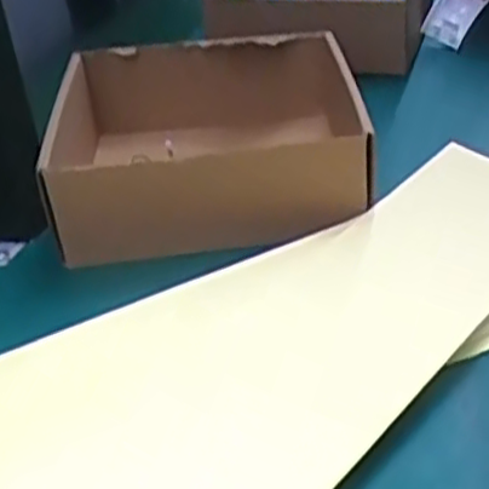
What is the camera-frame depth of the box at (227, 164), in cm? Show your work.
Edges: (38, 164), (372, 125)
True size parallel to the image plane ≈ 24.4 cm
Size in the image = √((372 - 38)² + (164 - 125)²) = 336 px
Focal length ≈ 830 px
Depth = focal length × true size / size in the image = 830 × 24.4 / 336 = 60.3 cm
